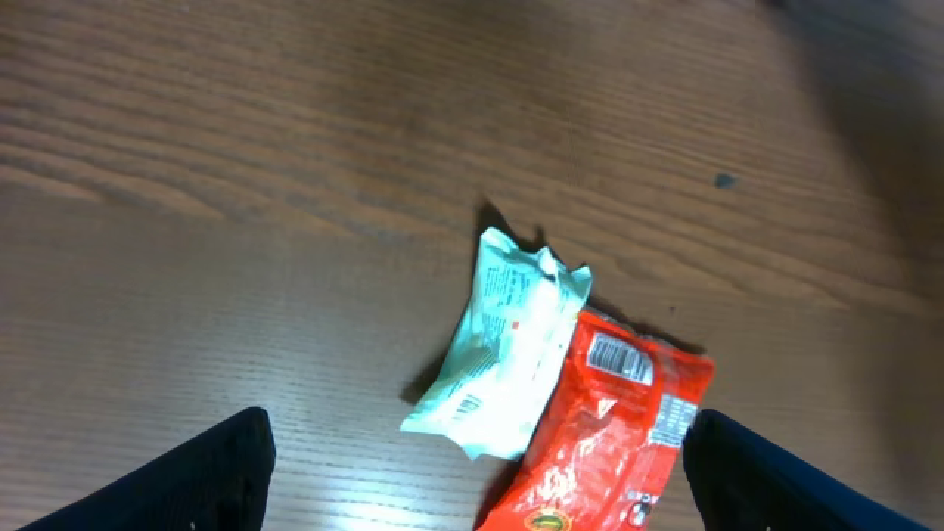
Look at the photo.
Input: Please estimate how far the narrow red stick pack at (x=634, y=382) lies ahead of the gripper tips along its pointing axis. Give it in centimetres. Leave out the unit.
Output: 16.1
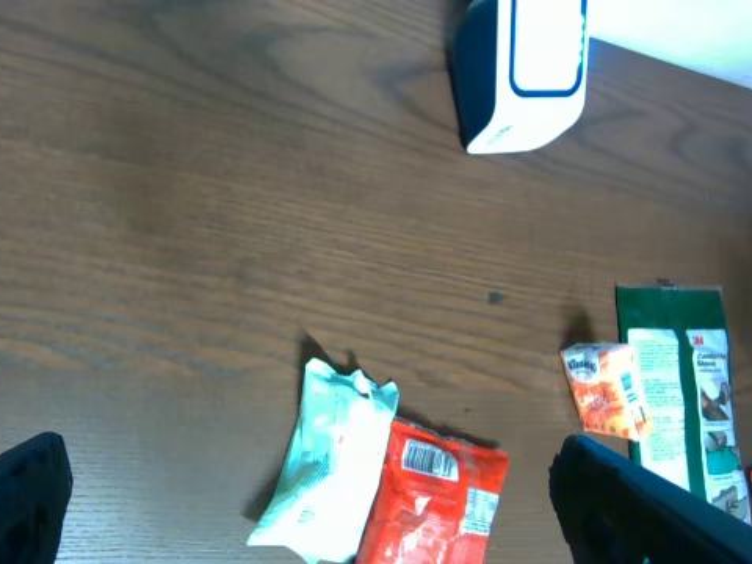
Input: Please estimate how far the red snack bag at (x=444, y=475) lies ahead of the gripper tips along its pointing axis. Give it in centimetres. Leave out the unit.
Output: 19.5
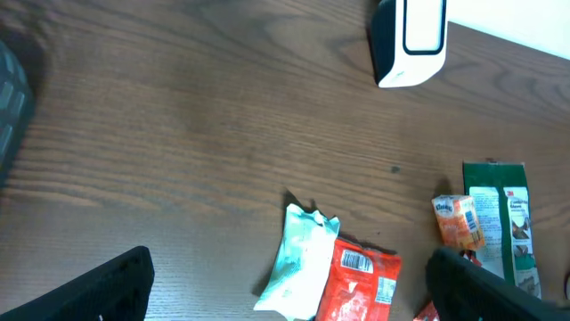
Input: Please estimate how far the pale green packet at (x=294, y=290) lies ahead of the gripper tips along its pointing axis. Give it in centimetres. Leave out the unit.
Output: 16.5
